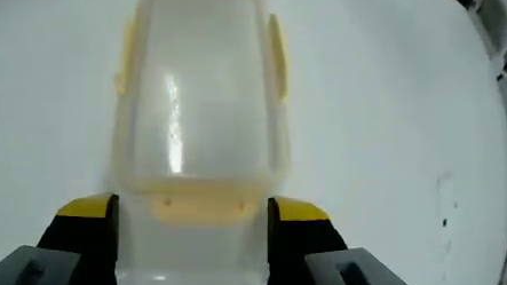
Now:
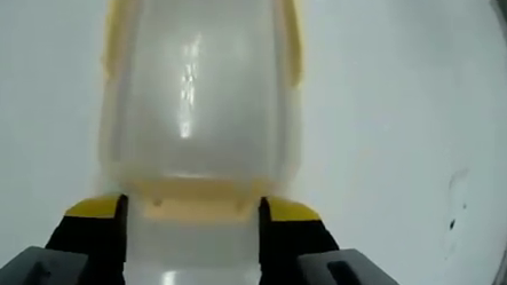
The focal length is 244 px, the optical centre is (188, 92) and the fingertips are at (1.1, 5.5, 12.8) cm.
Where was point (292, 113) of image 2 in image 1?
[281, 125]
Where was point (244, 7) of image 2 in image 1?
[235, 39]
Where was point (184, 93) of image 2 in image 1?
[186, 111]
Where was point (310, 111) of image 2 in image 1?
[297, 122]
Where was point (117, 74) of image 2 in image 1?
[130, 92]
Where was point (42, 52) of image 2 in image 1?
[52, 69]
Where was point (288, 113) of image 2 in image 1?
[278, 125]
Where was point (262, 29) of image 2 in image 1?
[251, 56]
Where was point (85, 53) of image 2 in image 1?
[94, 73]
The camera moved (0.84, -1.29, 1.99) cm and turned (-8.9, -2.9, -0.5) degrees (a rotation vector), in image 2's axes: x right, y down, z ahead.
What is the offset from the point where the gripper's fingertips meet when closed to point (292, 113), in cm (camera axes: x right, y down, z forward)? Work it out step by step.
Same point in image 1: (281, 125)
Lens distortion: small
With the camera's turn undone = (281, 125) rotated by (8.9, 2.9, 0.5) degrees = (294, 88)
Parallax in y = 88 - 113 = -25 px
Pixels from centre = 88 - 92 = -4 px
Depth = (focal length · move down - pixels from centre · move ahead) / parallax = (244 · (-1.29) - (-4) · 1.99) / (-25) = (-314.76 - (-7.96)) / (-25) = -306.8 / (-25) = 12.3 cm
Right of the camera ≈ 5.6 cm
Down from the camera ≈ 1.1 cm
From the fingertips = (right, down, depth) - fingertips = (5.6, 1.1, 12.3) - (1.1, 5.5, 12.8) = (4.5, -4.4, -0.5) cm
Between the fingers? no
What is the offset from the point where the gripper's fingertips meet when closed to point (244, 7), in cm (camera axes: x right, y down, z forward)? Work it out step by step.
Same point in image 1: (235, 39)
Lens distortion: too large to triangulate
Estimated depth ≈ 15.1 cm
Right of the camera ≈ 3.7 cm
Down from the camera ≈ -5.6 cm
From the fingertips = (right, down, depth) - fingertips = (3.7, -5.6, 15.1) - (1.1, 5.5, 12.8) = (2.6, -11.1, 2.3) cm
Between the fingers? no
